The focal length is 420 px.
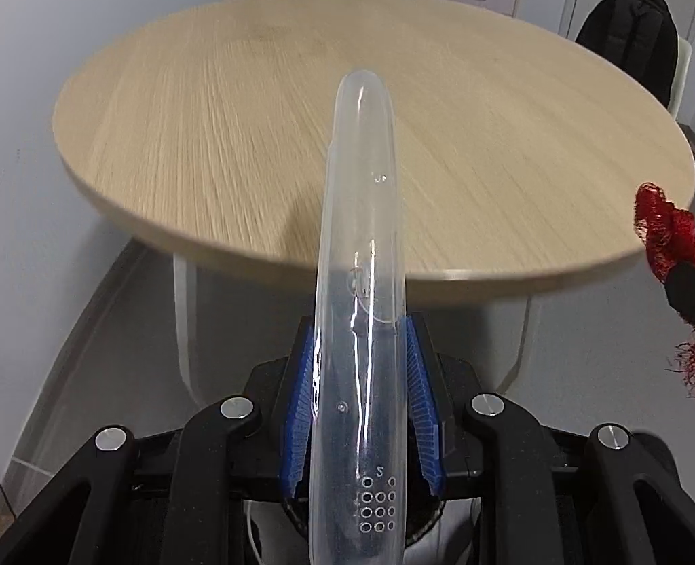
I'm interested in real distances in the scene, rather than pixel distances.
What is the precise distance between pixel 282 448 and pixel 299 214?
0.17m

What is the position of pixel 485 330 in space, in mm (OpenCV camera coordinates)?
(368, 134, 1076)

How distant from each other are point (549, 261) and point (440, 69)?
0.948 feet

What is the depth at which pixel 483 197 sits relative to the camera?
25.2 cm

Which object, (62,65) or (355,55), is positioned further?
(62,65)

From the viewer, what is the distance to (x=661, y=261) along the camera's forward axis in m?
0.13

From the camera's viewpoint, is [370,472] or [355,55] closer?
[370,472]

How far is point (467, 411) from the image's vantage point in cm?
8.2

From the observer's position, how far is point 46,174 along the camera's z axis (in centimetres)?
71.0

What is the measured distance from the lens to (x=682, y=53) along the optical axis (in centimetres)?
89.5

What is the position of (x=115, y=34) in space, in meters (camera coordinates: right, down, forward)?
(-0.586, -0.589, 0.778)

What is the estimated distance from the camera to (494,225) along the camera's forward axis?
235 millimetres

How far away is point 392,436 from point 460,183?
19.6 cm

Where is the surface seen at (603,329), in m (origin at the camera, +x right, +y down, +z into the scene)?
(0.760, 0.163, 1.078)

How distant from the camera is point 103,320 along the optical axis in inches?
39.90

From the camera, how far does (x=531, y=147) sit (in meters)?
0.30

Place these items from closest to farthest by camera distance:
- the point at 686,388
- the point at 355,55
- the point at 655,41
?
the point at 355,55 → the point at 655,41 → the point at 686,388

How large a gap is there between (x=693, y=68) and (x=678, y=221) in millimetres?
3089

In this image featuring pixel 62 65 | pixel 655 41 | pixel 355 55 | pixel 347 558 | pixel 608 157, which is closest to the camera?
pixel 347 558

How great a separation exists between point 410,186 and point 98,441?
22.6 cm

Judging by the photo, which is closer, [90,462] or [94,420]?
[90,462]

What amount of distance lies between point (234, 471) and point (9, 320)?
91.4 centimetres

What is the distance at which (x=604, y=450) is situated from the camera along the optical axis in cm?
6.5
